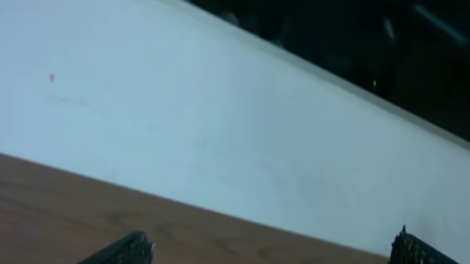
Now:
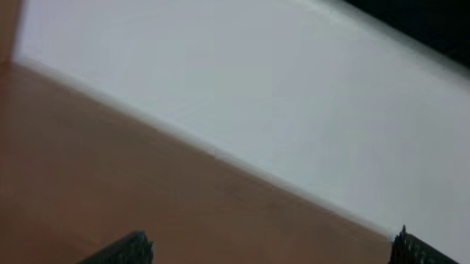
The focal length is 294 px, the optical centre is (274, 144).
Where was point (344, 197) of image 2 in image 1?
[243, 201]
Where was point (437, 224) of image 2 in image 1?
[330, 212]
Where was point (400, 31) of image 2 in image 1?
[279, 36]
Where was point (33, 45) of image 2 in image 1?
out of view
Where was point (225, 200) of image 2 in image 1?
[106, 233]
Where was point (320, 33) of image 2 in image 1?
[197, 42]
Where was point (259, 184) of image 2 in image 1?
[151, 202]
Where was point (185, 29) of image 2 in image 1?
[31, 39]
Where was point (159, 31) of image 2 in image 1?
out of view
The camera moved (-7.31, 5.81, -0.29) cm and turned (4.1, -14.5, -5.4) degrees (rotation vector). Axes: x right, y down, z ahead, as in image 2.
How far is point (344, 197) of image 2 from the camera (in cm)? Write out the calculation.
Match in image 1: (243, 201)
Lens distortion: small
Corrected for the turn = (243, 201) rotated by (-4.1, 14.5, 5.4) degrees = (311, 224)
Shift in x = 311 - 344 = -33 px
Pixels from centre = 311 - 274 = 37 px
Depth = (focal length × move right - pixels from centre × move ahead) / shift = (294 × (-7.31) - 37 × (-0.29)) / (-33) = (-2149.14 - (-10.73)) / (-33) = -2138.41 / (-33) = 64.8 cm
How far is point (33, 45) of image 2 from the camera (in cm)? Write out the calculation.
Match in image 1: out of view, so can't triangulate
Depth ≈ 58.6 cm
